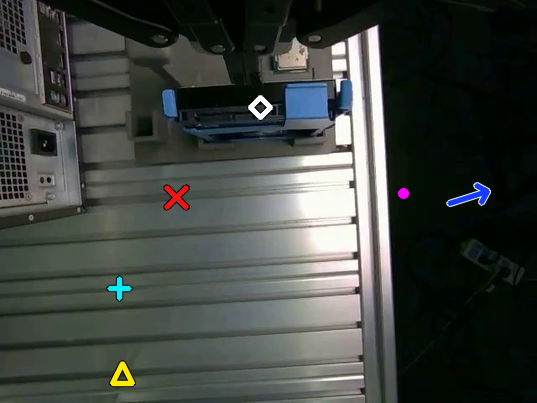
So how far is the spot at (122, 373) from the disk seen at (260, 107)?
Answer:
35.1 centimeters
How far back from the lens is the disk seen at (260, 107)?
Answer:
20.8 centimeters
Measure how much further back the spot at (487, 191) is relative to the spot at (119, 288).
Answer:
81.0 centimeters
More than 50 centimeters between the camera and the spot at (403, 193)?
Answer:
Yes
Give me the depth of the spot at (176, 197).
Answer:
36.8 centimeters
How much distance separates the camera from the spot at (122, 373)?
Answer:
37.9 centimeters
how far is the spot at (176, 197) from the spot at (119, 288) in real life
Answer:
12.4 centimeters
